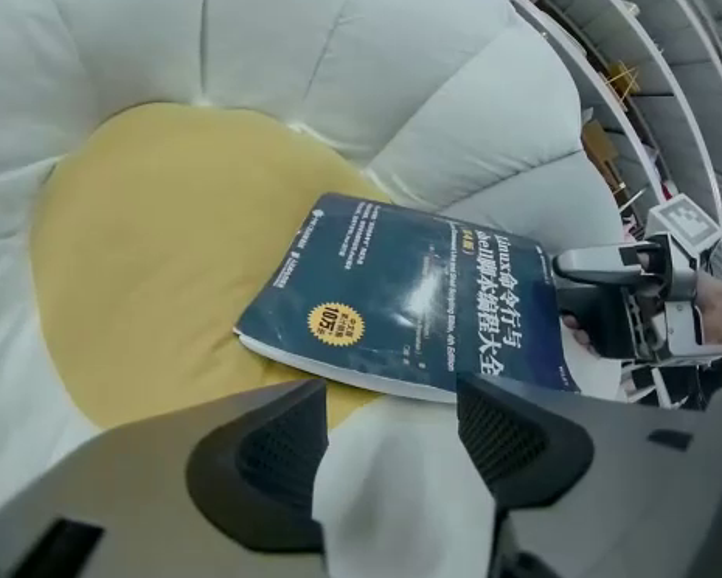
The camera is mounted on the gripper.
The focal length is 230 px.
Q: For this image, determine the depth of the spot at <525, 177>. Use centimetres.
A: approx. 25.8 cm
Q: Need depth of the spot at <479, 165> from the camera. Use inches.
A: approx. 10.2 in
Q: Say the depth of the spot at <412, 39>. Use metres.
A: approx. 0.184 m
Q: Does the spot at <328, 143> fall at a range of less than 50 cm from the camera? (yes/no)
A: yes
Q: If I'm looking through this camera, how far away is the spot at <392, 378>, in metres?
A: approx. 0.160 m
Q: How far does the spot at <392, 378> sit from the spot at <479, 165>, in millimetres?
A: approx. 280 mm
